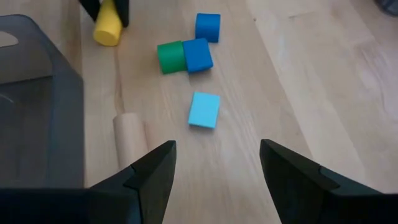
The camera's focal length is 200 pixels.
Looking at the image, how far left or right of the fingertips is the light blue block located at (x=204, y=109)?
0.6 centimeters left.
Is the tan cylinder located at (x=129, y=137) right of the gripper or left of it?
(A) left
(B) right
(A) left
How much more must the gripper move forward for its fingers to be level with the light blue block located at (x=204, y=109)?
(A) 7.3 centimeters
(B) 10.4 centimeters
(B) 10.4 centimeters
